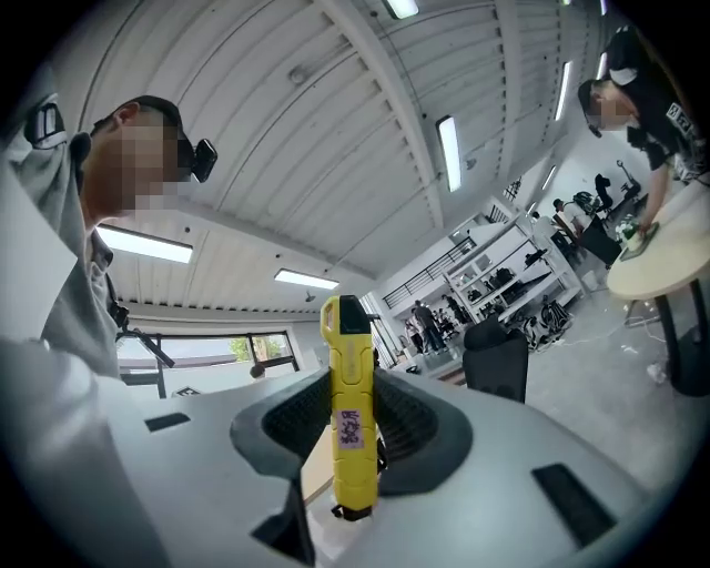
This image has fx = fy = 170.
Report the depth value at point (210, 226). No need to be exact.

The camera is 1.1 m from point (210, 226).

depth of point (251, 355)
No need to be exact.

Estimated at 2.7 m.

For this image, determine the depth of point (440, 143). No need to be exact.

Roughly 1.2 m.

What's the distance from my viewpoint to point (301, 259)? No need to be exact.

2.1 m.

